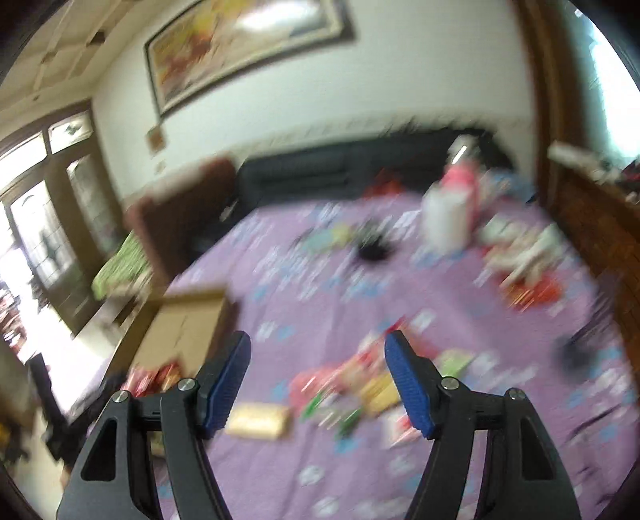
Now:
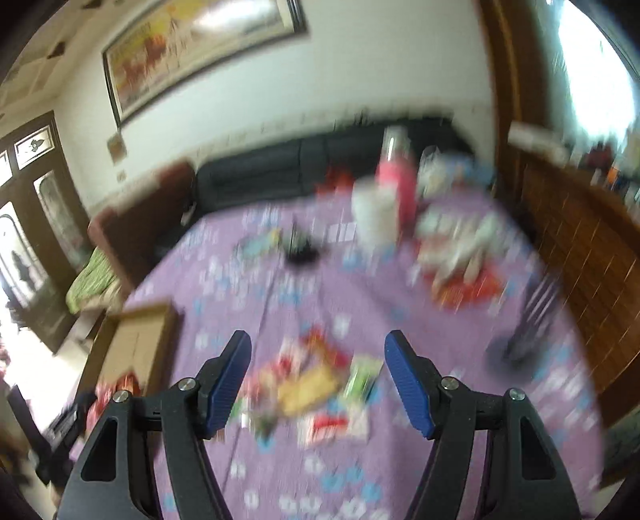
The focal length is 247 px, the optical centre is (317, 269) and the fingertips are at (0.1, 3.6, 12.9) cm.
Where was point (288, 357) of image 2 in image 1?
[370, 351]
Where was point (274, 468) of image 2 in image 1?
[355, 472]
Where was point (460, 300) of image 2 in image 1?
[528, 302]
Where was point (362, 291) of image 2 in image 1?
[438, 288]
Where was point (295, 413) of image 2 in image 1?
[378, 410]
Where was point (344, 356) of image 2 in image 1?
[428, 350]
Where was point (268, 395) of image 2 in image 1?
[347, 390]
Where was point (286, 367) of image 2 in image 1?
[368, 362]
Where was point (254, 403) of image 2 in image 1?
[331, 400]
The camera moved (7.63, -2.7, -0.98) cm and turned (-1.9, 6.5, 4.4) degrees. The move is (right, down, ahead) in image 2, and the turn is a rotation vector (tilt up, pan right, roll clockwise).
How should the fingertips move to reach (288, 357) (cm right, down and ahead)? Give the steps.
Same point in image 1: (370, 351)
Lens distortion: too large to triangulate
Estimated depth ≈ 29.7 cm
Right of the camera ≈ -3.7 cm
Down from the camera ≈ 11.2 cm
From the fingertips = (right, down, depth) - fingertips = (-3.7, 11.2, 29.7) - (0.1, 3.6, 12.9) = (-3.8, 7.6, 16.8) cm
If I closed now, would that point be between the fingertips? no
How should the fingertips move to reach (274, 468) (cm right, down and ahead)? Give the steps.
Same point in image 1: (355, 472)
Lens distortion: too large to triangulate
Estimated depth ≈ 19.4 cm
Right of the camera ≈ -4.6 cm
Down from the camera ≈ 21.2 cm
From the fingertips = (right, down, depth) - fingertips = (-4.6, 21.2, 19.4) - (0.1, 3.6, 12.9) = (-4.7, 17.6, 6.5) cm
If I closed now, would that point be between the fingertips? no
